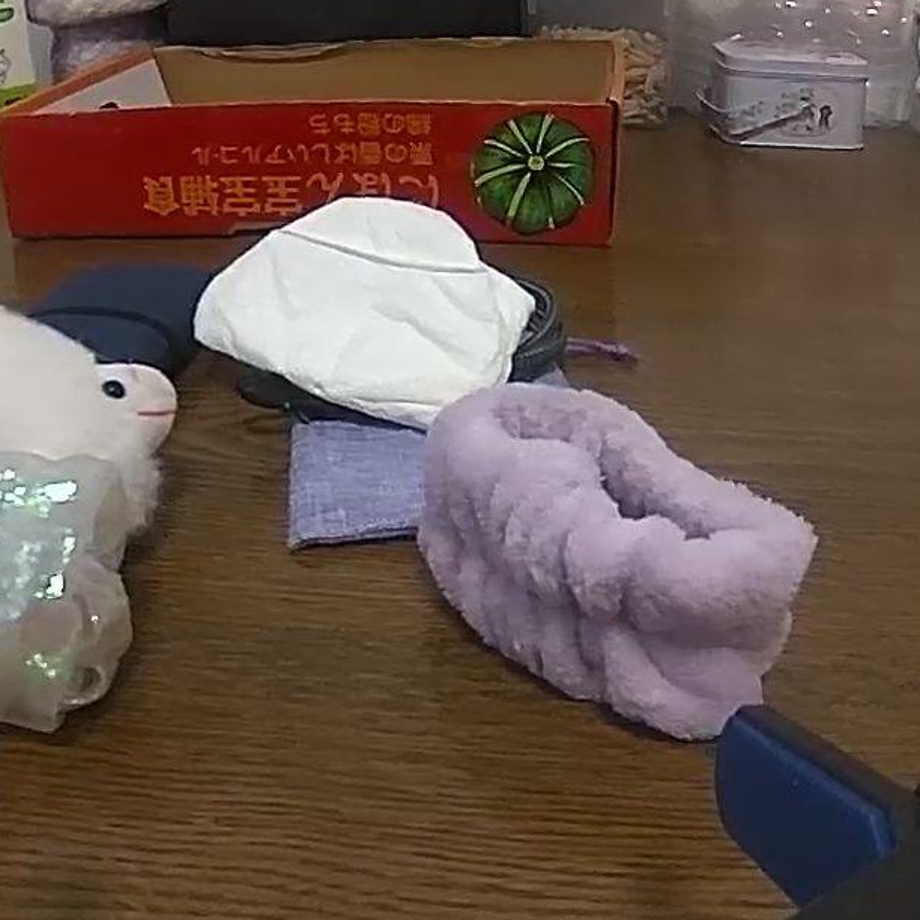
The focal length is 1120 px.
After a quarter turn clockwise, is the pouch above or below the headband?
above
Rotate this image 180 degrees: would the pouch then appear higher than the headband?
no
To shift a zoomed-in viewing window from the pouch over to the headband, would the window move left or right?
right
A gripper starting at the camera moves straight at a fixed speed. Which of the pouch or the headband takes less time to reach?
the headband
